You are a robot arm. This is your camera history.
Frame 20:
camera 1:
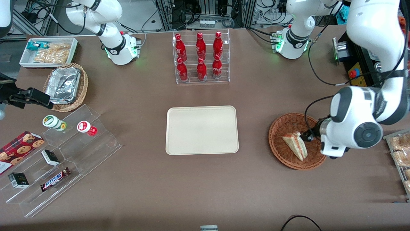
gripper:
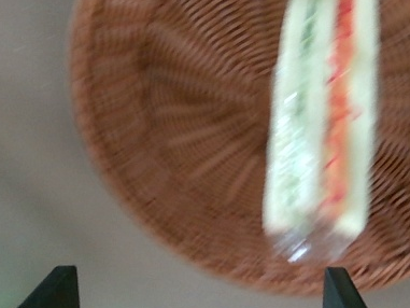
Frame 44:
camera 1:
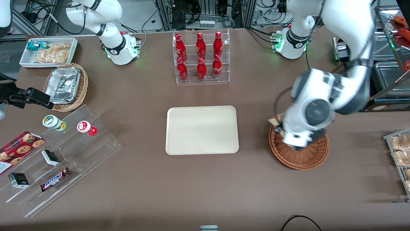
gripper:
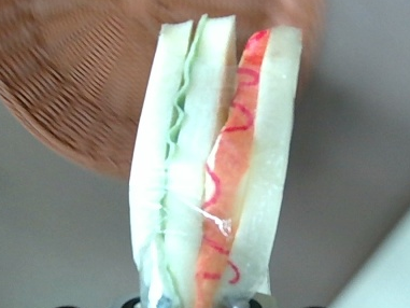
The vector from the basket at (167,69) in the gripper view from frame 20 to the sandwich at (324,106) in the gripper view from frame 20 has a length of 14 cm.
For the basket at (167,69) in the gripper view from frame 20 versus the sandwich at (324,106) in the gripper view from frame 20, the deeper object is the basket.
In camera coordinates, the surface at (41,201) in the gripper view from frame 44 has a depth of 47 cm.
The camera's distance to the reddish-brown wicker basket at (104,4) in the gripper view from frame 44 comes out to 36 cm.
